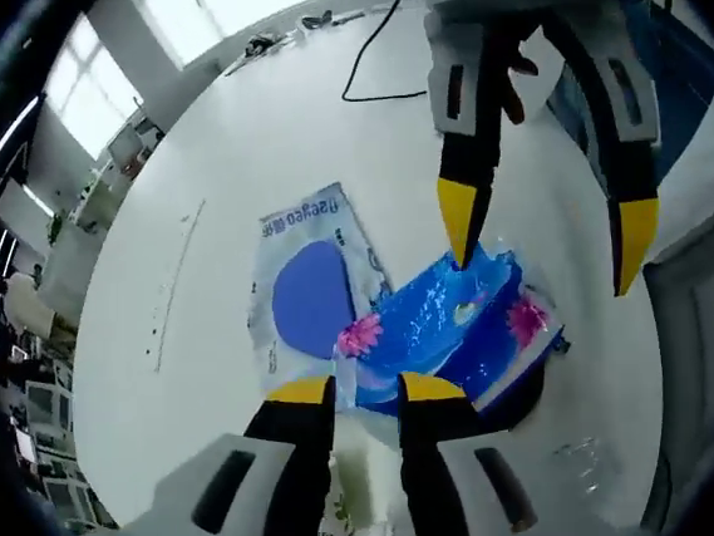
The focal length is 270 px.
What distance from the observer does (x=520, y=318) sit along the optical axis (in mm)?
150

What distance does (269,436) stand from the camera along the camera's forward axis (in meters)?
0.065

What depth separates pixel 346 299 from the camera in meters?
0.216

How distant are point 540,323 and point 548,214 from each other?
12.1cm

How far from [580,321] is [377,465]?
196 millimetres

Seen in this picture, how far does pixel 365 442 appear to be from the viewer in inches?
6.70

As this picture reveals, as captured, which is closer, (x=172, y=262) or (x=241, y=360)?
(x=241, y=360)

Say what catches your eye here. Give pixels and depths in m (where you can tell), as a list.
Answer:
- white packet (314,293): 0.227 m
- black cable (360,53)
- blue tissue pack (458,325): 0.154 m
- white table (245,134): 0.453 m

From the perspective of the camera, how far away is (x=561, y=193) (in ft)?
0.669

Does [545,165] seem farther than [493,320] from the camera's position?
Yes

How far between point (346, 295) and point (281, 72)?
766 millimetres

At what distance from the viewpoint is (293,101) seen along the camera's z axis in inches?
18.11

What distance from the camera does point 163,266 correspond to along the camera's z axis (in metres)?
0.348

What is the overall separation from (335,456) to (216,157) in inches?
21.20

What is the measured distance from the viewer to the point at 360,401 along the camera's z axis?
0.139 m

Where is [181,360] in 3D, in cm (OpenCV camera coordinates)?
(-21.5, 11.5, 25.7)

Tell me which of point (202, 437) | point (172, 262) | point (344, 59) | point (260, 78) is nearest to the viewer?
point (202, 437)

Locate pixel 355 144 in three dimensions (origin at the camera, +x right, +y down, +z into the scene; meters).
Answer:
(-0.003, -0.161, 0.322)
